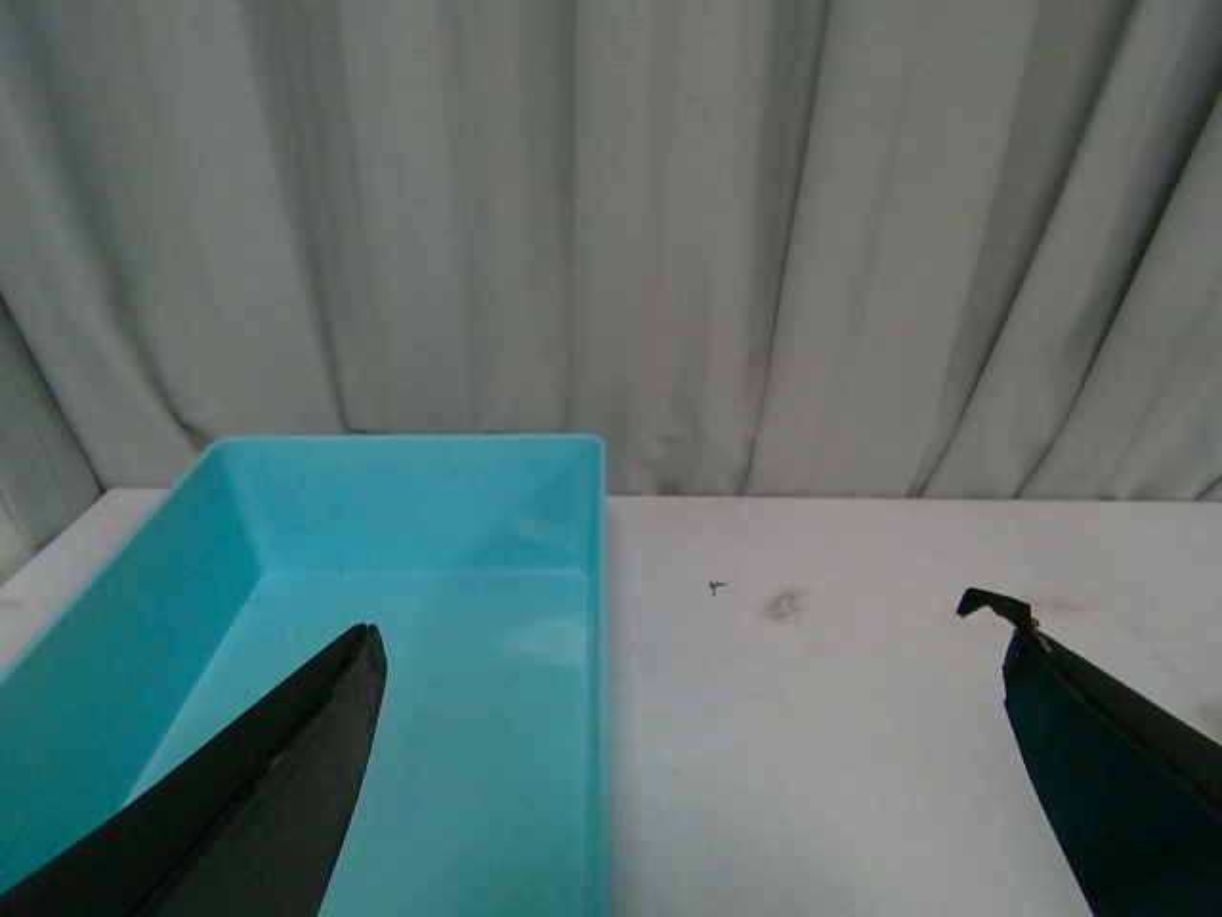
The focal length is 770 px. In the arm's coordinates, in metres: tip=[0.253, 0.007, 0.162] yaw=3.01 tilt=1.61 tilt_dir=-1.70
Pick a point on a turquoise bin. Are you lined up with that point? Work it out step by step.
Turquoise bin: at (455, 543)
Going straight down, the gripper lands: below the image
Error right in the image ≈ -0.107 m
Error up in the image ≈ 0.349 m
Image right, in the arm's axes = (cos(yaw), sin(yaw)) = (cos(3.01), sin(3.01)) = (-0.991, 0.131)
Image up, in the arm's axes = (-sin(yaw), cos(yaw)) = (-0.131, -0.991)
Move = error right × image right + error up × image up = -0.107 × (-0.991, 0.131) + 0.349 × (-0.131, -0.991) = (0.060, -0.360) m
Goal = tip + move = (0.253, 0.007) + (0.060, -0.360) = (0.313, -0.353) m
Length of the move = √(0.060² + (-0.360)²) = 0.365 m
Lined up (within 0.02 m)? 0.365 ≥ 0.02, so no
